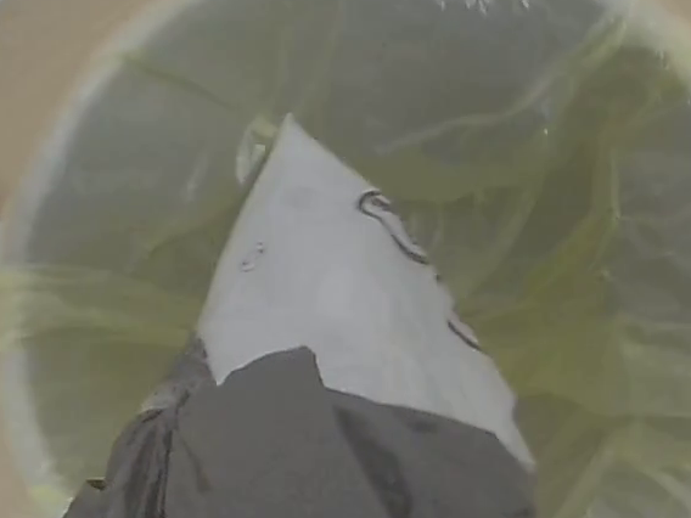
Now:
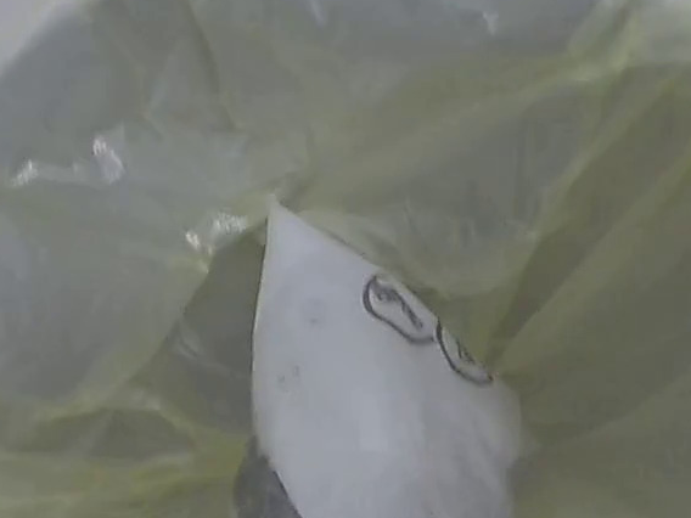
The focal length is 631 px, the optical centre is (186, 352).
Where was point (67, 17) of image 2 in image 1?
out of view
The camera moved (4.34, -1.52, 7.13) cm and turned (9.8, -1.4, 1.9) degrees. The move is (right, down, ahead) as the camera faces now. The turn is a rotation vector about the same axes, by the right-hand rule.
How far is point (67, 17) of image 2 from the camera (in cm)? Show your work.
In image 1: out of view, so can't triangulate
Depth by eye ≈ 12.0 cm
